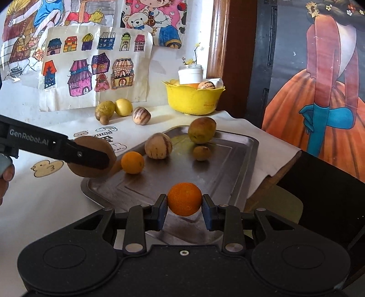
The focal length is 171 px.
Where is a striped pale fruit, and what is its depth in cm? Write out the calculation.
Position in the image: (158, 145)
Edges: (144, 146), (172, 146)
Size in the image = 172 - 144 = 28 px
True size ~ 4.6 cm
Depth = focal length * true size / size in the image = 171 * 4.6 / 28 = 28.1 cm
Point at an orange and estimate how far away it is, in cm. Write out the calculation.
Position in the image: (184, 198)
Edges: (185, 182), (185, 216)
Size in the image = 216 - 182 = 34 px
True size ~ 2.8 cm
Depth = focal length * true size / size in the image = 171 * 2.8 / 34 = 14.1 cm
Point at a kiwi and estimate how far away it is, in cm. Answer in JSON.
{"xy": [91, 172], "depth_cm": 17.1}
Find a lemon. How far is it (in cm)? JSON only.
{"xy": [123, 107], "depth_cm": 46.6}
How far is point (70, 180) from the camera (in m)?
0.211
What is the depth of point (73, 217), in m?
0.156
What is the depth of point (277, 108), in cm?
64.6
